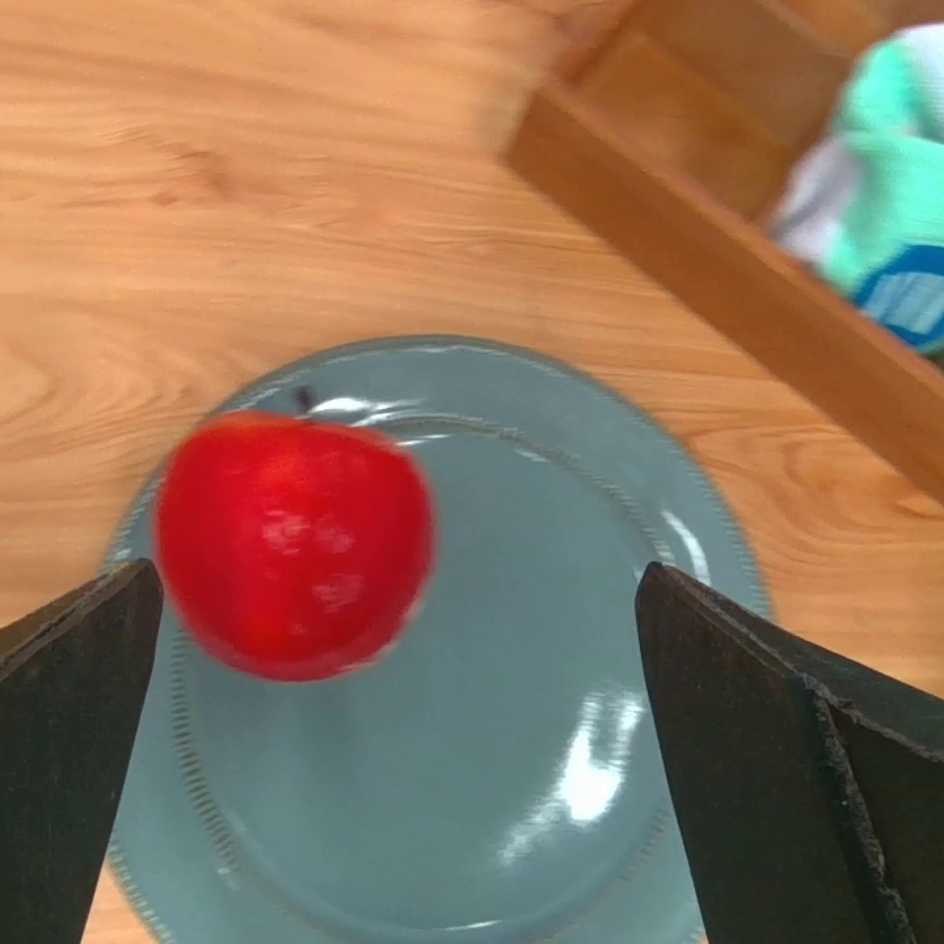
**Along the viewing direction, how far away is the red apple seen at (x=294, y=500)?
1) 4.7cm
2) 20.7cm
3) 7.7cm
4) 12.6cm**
2) 20.7cm

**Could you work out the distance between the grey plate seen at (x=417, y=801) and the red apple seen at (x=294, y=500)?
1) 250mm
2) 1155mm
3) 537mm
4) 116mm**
4) 116mm

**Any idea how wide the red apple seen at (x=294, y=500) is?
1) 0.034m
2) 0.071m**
2) 0.071m

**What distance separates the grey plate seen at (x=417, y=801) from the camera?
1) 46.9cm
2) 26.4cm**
2) 26.4cm

